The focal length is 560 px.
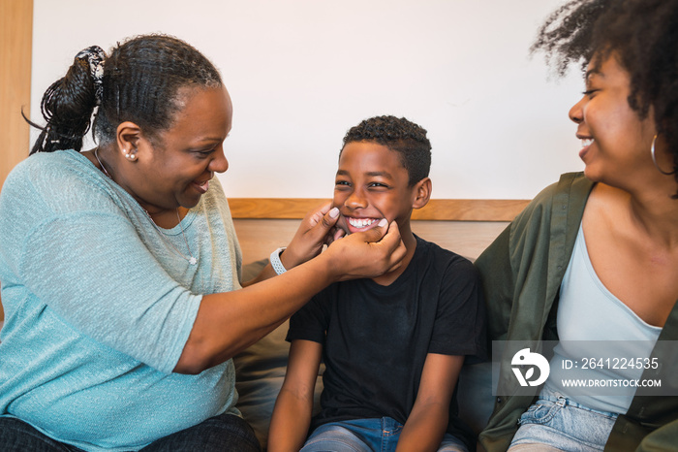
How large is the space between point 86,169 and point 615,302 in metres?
1.14

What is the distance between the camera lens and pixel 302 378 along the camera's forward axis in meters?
1.41

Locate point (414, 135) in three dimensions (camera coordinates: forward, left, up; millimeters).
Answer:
(1523, -203, 245)

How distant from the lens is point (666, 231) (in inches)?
46.8

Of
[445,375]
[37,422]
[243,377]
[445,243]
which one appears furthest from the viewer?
[445,243]

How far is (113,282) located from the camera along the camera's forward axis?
100 centimetres

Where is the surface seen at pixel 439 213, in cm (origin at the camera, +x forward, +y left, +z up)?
(202, -36, 4)

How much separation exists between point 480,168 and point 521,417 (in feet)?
3.22

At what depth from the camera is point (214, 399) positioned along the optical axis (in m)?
1.25

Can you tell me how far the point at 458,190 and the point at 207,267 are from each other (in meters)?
1.04

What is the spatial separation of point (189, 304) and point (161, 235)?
309 mm

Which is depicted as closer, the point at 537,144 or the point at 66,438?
the point at 66,438

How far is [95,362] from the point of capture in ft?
3.67

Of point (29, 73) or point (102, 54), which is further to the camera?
point (29, 73)

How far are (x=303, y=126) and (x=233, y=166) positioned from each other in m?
0.32

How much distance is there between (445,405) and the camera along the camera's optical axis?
131 cm

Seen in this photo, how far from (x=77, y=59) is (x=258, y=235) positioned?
1.06 m

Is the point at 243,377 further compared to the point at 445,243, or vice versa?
the point at 445,243

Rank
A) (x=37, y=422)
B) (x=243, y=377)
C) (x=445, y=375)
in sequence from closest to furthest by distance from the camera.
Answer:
(x=37, y=422) < (x=445, y=375) < (x=243, y=377)

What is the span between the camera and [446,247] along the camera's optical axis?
2055 mm

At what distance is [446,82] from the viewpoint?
6.68ft

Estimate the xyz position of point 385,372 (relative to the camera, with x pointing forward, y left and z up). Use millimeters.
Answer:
(1422, -116, -370)

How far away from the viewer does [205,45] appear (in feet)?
7.29
